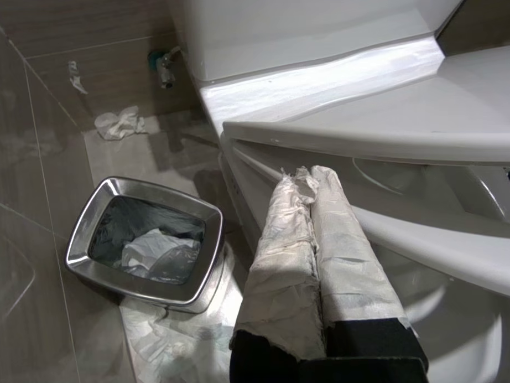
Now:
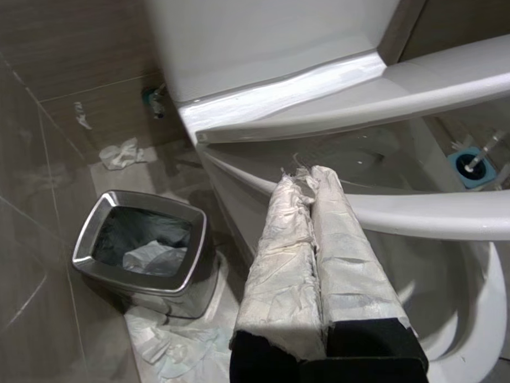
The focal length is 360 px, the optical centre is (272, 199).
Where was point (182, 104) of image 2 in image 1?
[205, 84]
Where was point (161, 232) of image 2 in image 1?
[165, 222]
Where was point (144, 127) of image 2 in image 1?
[147, 94]
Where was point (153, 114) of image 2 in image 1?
[160, 82]
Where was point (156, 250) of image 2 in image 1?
[159, 242]
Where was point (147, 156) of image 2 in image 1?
[148, 127]
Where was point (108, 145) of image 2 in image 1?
[105, 112]
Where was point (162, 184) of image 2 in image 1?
[164, 161]
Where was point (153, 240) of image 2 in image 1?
[155, 228]
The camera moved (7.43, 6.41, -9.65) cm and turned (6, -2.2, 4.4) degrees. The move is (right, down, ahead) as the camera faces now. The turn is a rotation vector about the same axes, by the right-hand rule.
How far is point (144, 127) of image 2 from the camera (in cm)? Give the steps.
In image 1: (147, 94)
Lens distortion: small
Corrected for the turn = (147, 94) rotated by (-6, 2.2, -4.4) degrees = (159, 144)
Shift in y = 144 − 127 = 17 px
Pixels from centre = 144 − 199 = -55 px
Depth = (focal length × move down − pixels from centre × move ahead) ÷ shift = (360 × 6.41 − (-55) × (-9.65)) ÷ 17 = (2307.6 − 530.75) ÷ 17 = 1776.85 ÷ 17 = 104.5 cm
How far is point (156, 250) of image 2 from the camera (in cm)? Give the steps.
In image 1: (159, 242)
Lens distortion: small
Corrected for the turn = (159, 242) rotated by (-6, 2.2, -4.4) degrees = (177, 288)
Shift in y = 288 − 250 = 38 px
Pixels from centre = 288 − 199 = 89 px
Depth = (focal length × move down − pixels from centre × move ahead) ÷ shift = (360 × 6.41 − 89 × (-9.65)) ÷ 38 = (2307.6 − (-858.85)) ÷ 38 = 3166.45 ÷ 38 = 83.3 cm
